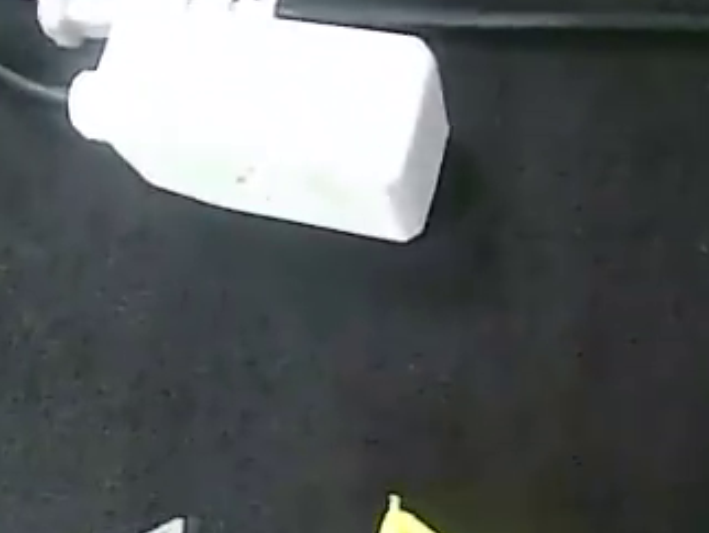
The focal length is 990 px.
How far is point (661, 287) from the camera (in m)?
0.19
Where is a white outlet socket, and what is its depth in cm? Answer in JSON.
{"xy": [267, 100], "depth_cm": 18.3}
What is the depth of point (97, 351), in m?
0.22
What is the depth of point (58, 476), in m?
0.22
